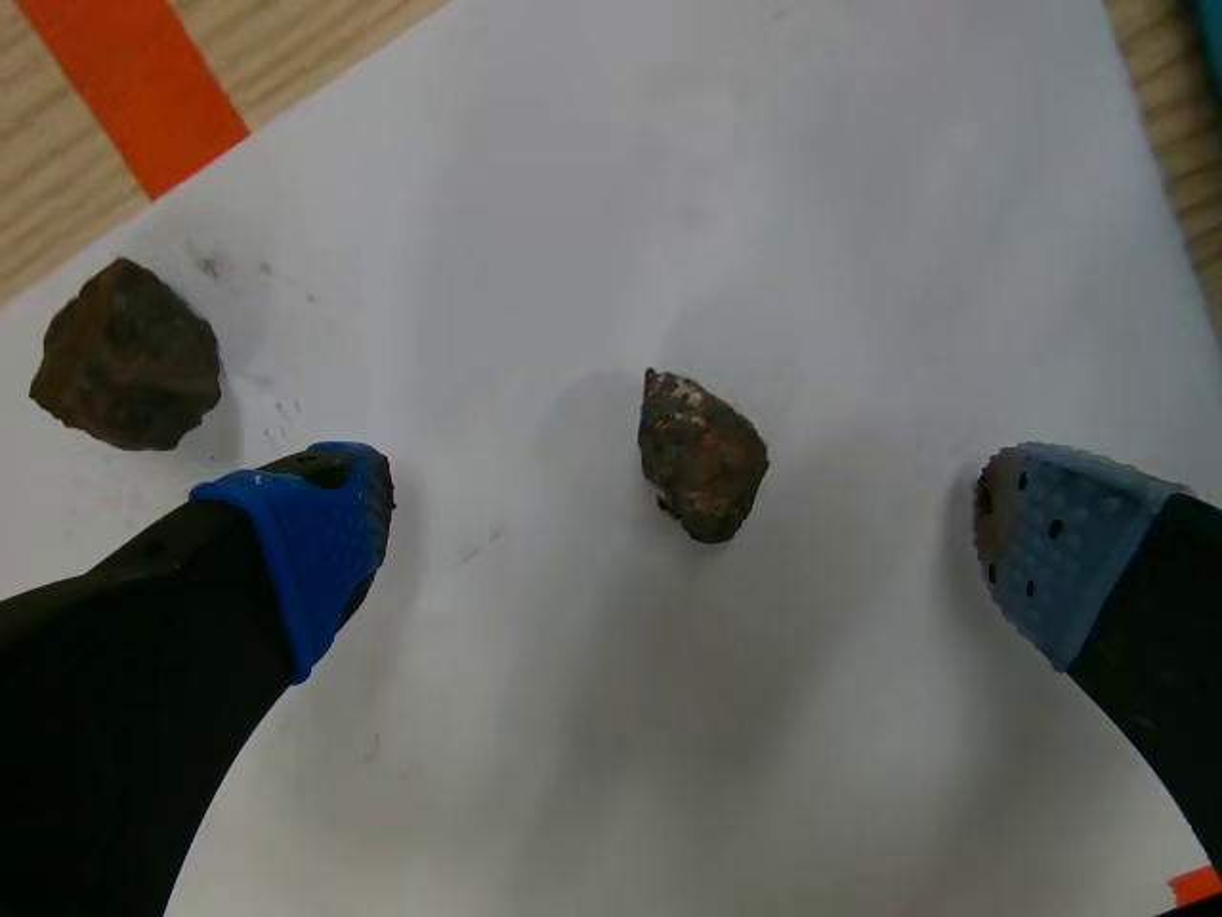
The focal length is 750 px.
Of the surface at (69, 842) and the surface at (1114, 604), the surface at (1114, 604) is lower.
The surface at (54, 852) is 7.6 centimetres above the tabletop.
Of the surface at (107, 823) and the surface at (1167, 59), the surface at (1167, 59) is lower.
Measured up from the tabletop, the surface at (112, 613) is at 6.7 centimetres.
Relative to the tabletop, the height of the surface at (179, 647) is 6.0 centimetres.
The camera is 12.3 centimetres above the tabletop.
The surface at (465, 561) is 0.0 centimetres above the tabletop.
